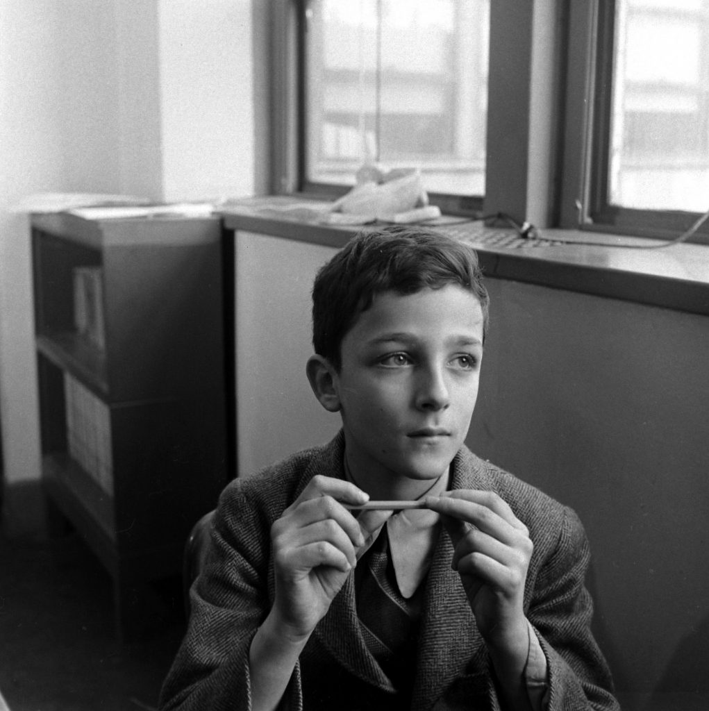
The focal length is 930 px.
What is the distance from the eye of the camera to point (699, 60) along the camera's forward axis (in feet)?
4.39

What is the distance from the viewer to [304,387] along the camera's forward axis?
52.9 inches

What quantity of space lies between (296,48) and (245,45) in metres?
0.22

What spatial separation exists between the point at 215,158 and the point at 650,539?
1.38 m

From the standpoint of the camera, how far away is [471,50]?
1.79m

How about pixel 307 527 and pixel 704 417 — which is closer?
pixel 307 527

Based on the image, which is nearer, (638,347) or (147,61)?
(638,347)

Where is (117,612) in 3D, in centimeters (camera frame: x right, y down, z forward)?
(-49, 53, 190)

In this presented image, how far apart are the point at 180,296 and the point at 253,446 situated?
55 centimetres

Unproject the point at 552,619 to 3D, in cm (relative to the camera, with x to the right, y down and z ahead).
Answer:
(18, 24, 85)

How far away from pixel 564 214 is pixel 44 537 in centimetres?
142

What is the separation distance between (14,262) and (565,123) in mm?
1540

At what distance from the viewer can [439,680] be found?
2.67ft

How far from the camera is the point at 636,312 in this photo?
1.06 meters

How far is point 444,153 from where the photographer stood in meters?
1.93

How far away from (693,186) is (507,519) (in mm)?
837

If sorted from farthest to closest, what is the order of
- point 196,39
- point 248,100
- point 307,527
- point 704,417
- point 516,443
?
point 248,100, point 196,39, point 516,443, point 704,417, point 307,527

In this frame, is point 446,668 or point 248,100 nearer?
point 446,668

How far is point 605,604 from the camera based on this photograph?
1140mm

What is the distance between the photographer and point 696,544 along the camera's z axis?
1019mm

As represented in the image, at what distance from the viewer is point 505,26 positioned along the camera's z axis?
156 centimetres

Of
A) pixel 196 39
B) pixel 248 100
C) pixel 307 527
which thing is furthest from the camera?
pixel 248 100

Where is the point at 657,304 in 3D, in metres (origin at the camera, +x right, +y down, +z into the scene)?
(0.33, -0.06, 1.02)
